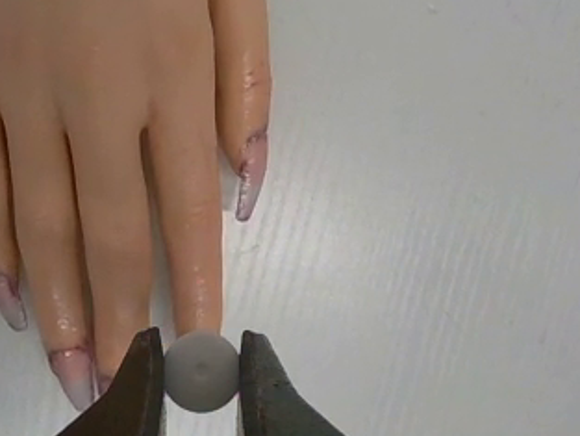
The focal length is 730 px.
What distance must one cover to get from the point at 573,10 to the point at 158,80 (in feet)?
0.487

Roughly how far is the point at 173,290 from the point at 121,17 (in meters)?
0.071

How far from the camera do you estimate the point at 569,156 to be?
255 millimetres

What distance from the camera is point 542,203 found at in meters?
0.253

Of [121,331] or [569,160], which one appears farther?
[569,160]

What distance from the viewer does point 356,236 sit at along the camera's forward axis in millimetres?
230

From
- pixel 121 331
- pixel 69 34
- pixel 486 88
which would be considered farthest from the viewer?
pixel 486 88

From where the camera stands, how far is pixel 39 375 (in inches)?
7.87

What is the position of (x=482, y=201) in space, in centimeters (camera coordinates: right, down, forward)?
(6.2, -0.5, 24.5)

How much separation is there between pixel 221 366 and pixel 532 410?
17.0cm

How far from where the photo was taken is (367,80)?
0.225m

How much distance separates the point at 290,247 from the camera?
0.730 feet

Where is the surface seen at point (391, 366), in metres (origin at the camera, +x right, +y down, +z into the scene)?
(0.033, 0.049, 0.240)

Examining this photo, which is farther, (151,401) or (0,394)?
(0,394)

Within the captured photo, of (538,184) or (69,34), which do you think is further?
(538,184)

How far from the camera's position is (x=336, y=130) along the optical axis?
0.223 metres

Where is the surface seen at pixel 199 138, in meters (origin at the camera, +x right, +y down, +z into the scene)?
(-0.023, -0.020, 0.180)

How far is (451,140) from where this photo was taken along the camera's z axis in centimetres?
23.8

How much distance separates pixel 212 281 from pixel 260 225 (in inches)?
1.24

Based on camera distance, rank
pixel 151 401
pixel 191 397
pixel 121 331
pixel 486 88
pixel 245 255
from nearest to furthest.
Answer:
pixel 151 401 → pixel 191 397 → pixel 121 331 → pixel 245 255 → pixel 486 88

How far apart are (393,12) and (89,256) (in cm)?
11.7

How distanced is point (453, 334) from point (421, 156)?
61 millimetres

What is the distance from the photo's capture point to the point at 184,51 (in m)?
0.171
